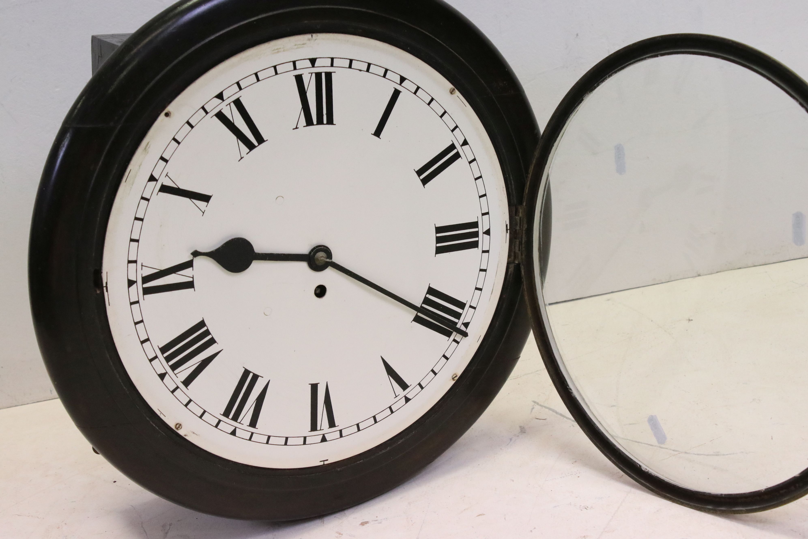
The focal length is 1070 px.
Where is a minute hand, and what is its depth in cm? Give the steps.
Pixel: (399, 299)
Edge pixels: (328, 262), (467, 334)
Span in the image = √((467 - 328)² + (334 - 262)²) = 157 px
Physical span ≈ 11.4 cm
Distance = focal length · physical span / span in the image = 1070 · 11.4 / 157 = 77.7 cm
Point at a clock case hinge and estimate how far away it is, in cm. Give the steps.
Pixel: (515, 233)
Edge pixels: (514, 263), (516, 206)
Span in the image = √((516 - 514)² + (263 - 206)²) = 57 px
Physical span ≈ 4.3 cm
Distance = focal length · physical span / span in the image = 1070 · 4.3 / 57 = 80.7 cm
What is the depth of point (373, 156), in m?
0.737
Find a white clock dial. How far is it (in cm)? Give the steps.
Pixel: (297, 199)
Edge pixels: (206, 448), (406, 53)
Span in the image = √((406 - 206)² + (448 - 53)²) = 443 px
Physical span ≈ 29.9 cm
Distance = focal length · physical span / span in the image = 1070 · 29.9 / 443 = 72.2 cm
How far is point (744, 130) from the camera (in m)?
0.722
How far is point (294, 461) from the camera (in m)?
0.744
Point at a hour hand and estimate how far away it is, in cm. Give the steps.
Pixel: (244, 255)
Edge pixels: (191, 253), (308, 258)
Span in the image = √((308 - 191)² + (258 - 253)²) = 117 px
Physical span ≈ 7.6 cm
Distance = focal length · physical span / span in the image = 1070 · 7.6 / 117 = 69.5 cm
